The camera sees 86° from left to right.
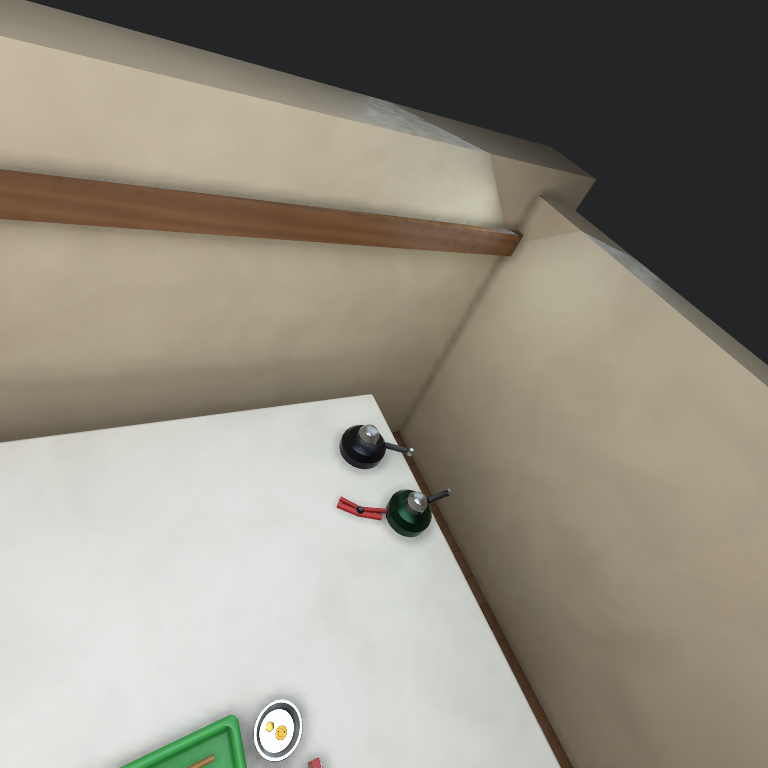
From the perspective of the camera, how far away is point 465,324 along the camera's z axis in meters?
2.06

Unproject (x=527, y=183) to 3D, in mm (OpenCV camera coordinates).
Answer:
(542, -758, 1560)

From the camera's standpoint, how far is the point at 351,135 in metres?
1.17

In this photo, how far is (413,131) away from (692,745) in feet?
7.05

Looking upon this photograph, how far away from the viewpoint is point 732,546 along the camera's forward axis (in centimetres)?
118.7

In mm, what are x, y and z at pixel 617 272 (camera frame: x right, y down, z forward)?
(786, -375, 1389)

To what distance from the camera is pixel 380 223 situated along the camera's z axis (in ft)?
4.51

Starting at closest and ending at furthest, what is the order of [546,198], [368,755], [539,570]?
[368,755], [546,198], [539,570]

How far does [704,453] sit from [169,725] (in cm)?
157.2

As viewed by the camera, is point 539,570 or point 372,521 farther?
point 539,570

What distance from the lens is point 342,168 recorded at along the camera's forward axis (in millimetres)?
1227

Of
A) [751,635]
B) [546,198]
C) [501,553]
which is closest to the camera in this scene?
[751,635]

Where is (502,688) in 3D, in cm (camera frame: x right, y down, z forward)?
(34.8, 89.3, 121.1)

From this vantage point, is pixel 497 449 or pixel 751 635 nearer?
pixel 751 635

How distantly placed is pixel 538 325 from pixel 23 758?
189.0 cm

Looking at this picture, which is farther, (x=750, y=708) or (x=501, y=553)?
(x=501, y=553)

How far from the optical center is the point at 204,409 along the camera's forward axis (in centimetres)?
178.6

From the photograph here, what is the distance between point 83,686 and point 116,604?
170 mm

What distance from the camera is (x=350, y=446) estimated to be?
1.54m

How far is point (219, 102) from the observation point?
98.4 cm

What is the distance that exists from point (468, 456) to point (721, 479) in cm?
109.5

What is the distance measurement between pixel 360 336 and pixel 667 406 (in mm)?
1168

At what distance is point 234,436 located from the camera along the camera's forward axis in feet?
4.86
